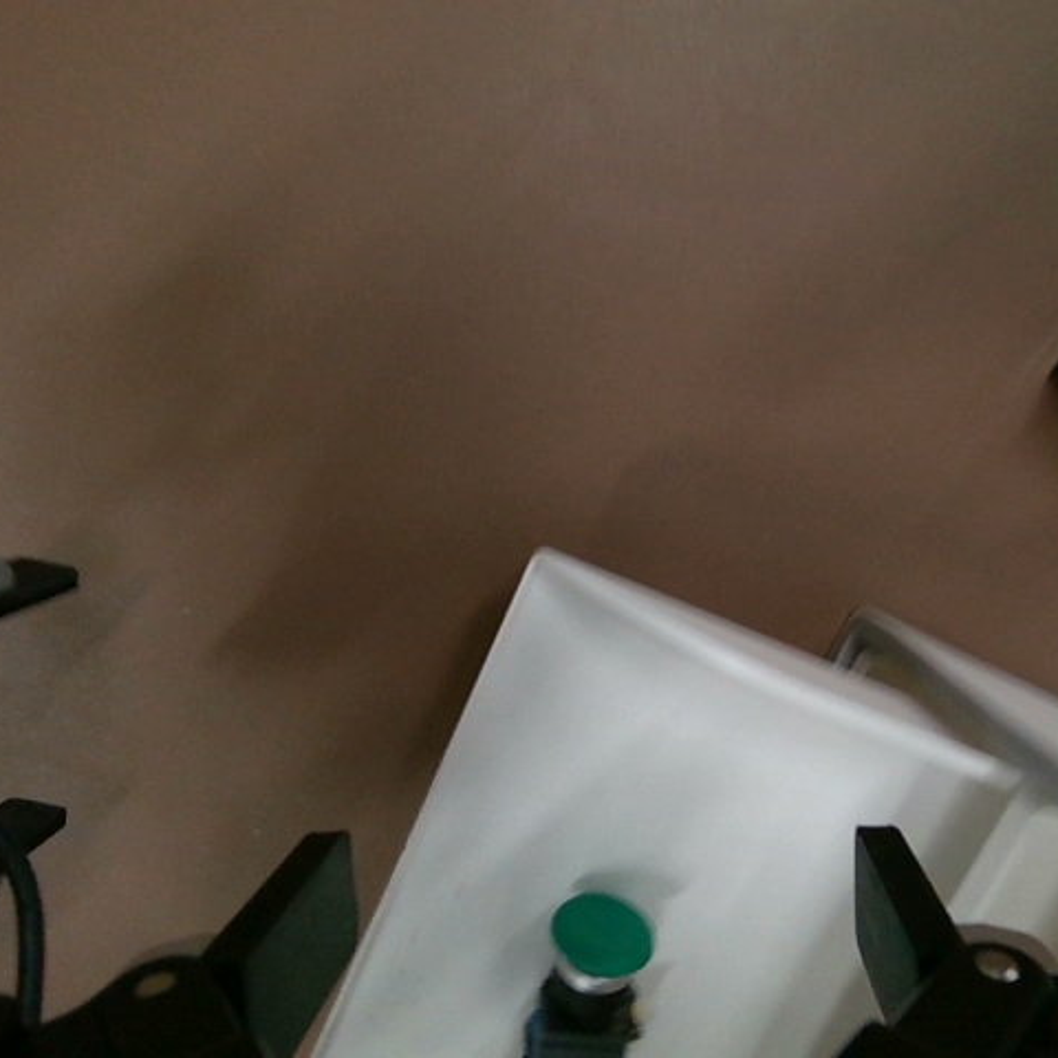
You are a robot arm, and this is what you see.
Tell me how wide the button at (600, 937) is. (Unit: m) 0.035 meters
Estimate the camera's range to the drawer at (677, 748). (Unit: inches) 12.4 inches
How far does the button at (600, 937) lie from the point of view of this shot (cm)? 30.5 centimeters
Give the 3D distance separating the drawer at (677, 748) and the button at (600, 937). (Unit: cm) 7.2 centimeters
